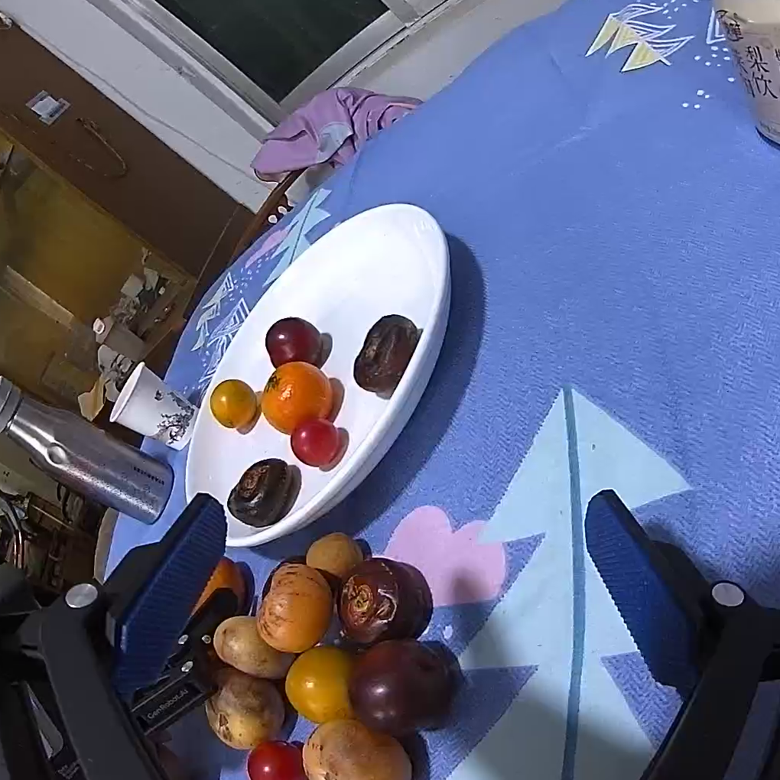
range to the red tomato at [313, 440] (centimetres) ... 25
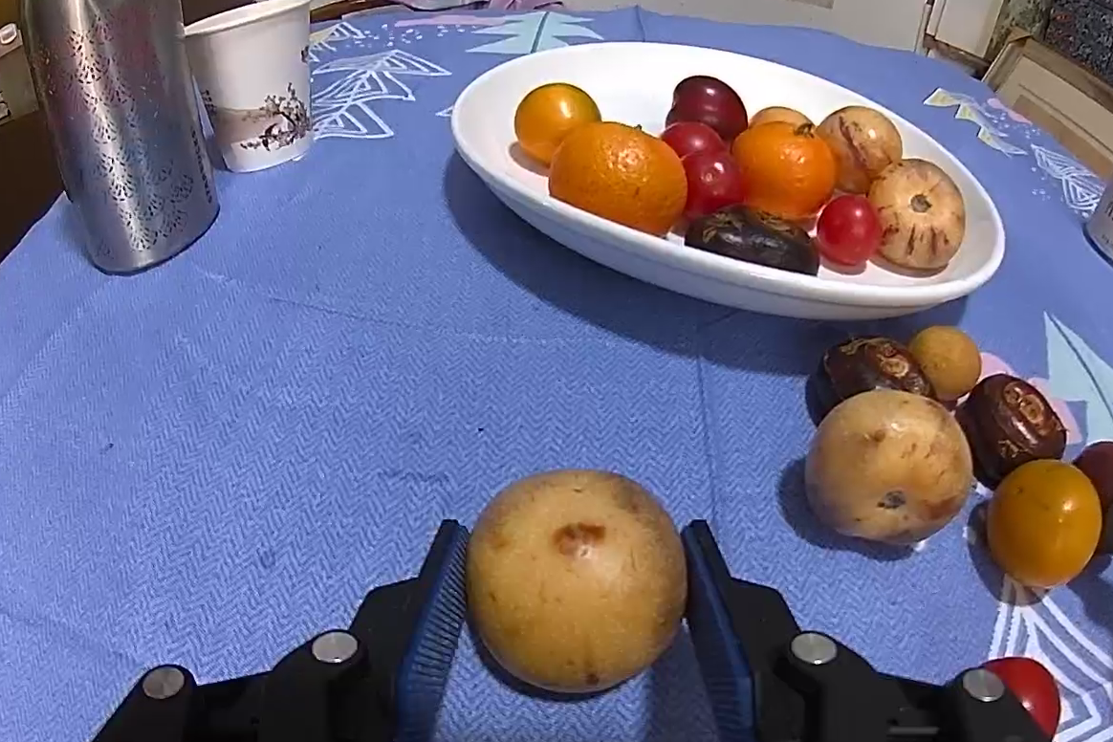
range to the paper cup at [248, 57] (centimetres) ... 21
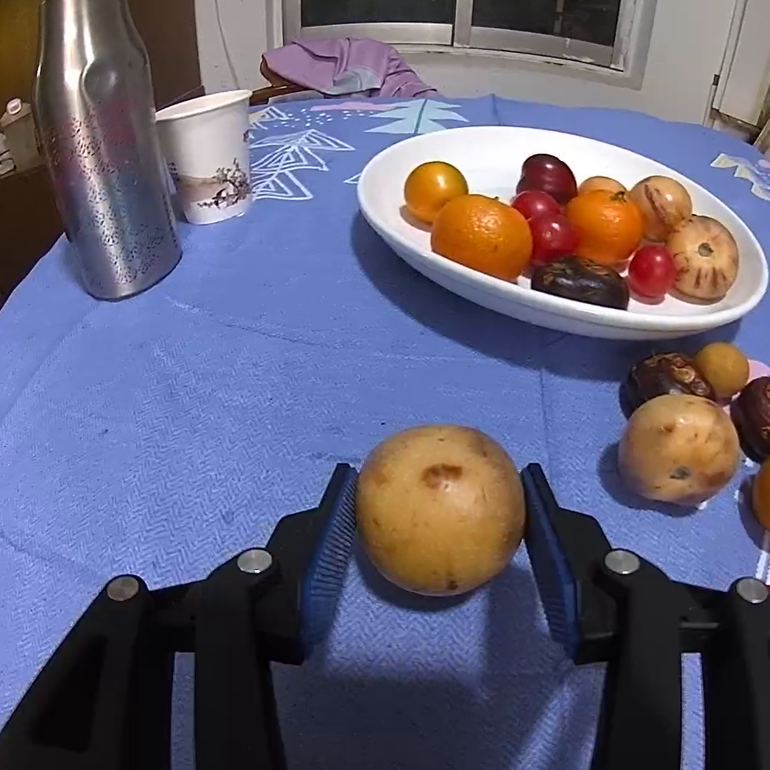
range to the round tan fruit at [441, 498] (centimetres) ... 10
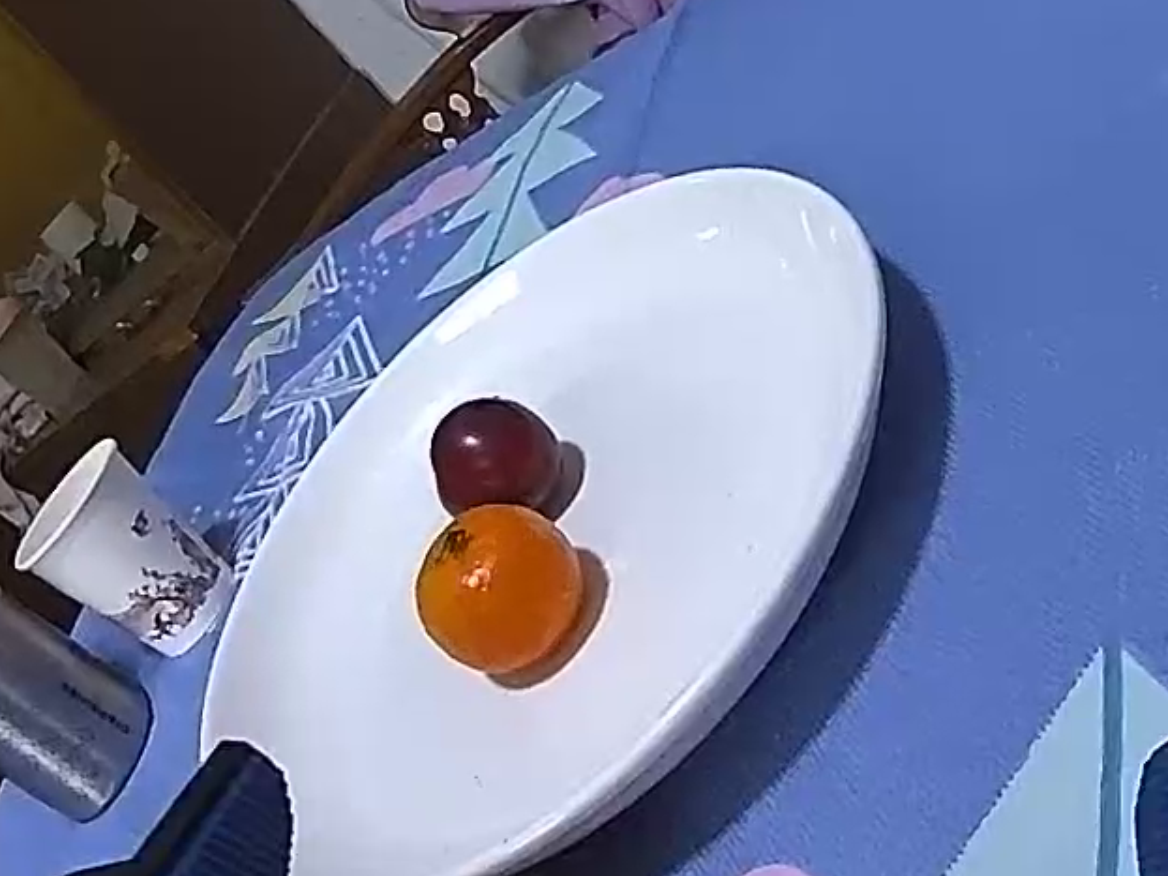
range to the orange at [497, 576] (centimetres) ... 29
